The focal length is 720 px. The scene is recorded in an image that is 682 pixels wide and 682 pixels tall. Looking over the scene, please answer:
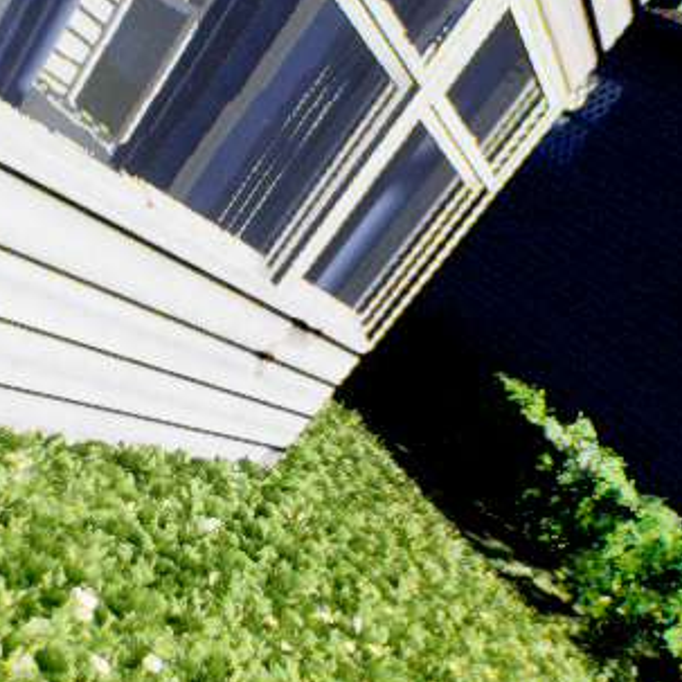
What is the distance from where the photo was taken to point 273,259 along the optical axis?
3291mm

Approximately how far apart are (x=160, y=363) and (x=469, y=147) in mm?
1807

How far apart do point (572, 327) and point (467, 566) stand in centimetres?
712

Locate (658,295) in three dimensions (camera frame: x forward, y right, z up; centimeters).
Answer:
(1230, 476, 55)

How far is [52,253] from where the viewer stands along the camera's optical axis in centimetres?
235

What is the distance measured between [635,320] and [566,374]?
4.15ft

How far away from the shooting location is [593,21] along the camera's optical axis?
3858mm

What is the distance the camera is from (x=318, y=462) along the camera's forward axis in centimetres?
526

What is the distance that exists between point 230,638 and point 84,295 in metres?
1.41

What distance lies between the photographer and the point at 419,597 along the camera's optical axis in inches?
174

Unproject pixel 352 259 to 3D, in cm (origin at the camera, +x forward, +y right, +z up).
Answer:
(402, 3, 40)

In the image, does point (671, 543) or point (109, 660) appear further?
point (671, 543)

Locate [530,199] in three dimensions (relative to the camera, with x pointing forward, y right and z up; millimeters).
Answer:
(13608, 3097, 2284)

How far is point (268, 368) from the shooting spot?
3.66m

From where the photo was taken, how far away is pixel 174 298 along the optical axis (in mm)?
2888

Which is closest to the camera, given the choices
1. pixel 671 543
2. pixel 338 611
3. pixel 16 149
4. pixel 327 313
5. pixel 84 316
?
pixel 16 149

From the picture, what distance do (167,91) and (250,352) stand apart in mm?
3026

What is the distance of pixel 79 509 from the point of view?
8.12ft

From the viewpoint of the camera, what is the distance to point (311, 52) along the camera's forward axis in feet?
11.0

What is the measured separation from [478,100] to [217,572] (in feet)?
8.69

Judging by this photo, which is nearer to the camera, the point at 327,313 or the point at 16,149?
the point at 16,149

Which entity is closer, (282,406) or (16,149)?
(16,149)

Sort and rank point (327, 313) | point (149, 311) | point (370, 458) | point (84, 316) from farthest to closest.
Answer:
point (370, 458) > point (327, 313) > point (149, 311) > point (84, 316)
